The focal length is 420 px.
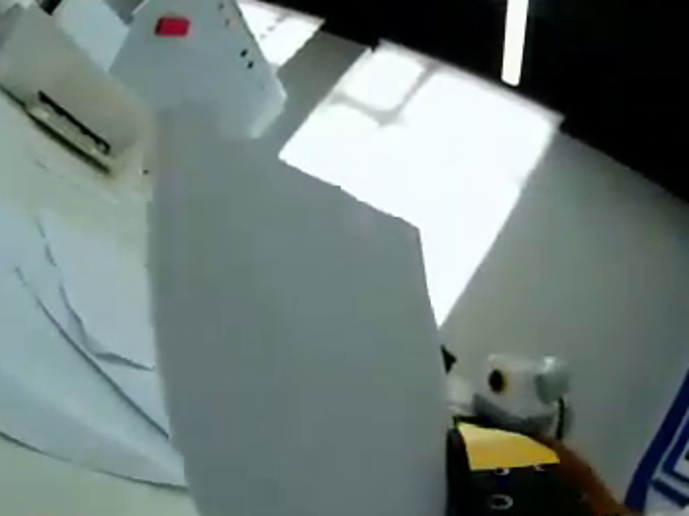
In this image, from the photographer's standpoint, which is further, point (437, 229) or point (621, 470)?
point (437, 229)

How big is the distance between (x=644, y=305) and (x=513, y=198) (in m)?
1.169

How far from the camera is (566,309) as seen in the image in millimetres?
2259

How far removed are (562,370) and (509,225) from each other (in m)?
2.400

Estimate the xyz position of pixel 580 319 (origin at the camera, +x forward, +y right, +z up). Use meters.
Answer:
(2.213, 1.425, -0.402)

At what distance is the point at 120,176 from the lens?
787 millimetres

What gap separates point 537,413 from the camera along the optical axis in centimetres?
33.1

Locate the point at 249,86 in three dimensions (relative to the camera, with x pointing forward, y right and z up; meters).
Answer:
(1.499, -0.400, 0.655)

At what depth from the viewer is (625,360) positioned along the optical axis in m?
2.033

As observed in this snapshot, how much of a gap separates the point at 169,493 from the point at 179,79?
1341mm

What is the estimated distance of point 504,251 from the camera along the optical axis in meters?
2.498

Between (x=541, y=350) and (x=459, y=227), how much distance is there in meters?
0.977

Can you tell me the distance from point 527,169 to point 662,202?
1063mm

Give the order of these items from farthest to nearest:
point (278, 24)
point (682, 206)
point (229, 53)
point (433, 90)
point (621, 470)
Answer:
point (278, 24) → point (433, 90) → point (682, 206) → point (621, 470) → point (229, 53)

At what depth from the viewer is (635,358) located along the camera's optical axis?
2.012 metres

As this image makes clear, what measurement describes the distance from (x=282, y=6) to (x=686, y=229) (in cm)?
443.3

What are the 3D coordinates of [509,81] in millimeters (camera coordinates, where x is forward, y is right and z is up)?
(2564, 1134, 1268)

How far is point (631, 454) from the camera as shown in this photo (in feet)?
5.904

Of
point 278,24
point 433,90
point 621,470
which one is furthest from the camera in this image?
point 278,24

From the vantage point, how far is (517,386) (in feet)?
1.119

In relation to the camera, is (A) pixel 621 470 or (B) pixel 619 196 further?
(B) pixel 619 196

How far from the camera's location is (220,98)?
141.4cm

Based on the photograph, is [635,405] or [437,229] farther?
[437,229]
